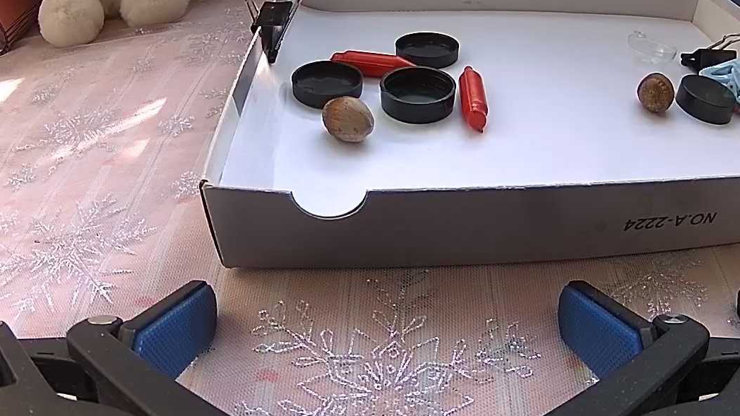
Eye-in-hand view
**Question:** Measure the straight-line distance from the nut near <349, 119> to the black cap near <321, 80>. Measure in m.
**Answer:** It comes to 0.052 m.

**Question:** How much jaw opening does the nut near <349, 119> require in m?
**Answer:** Roughly 0.021 m.

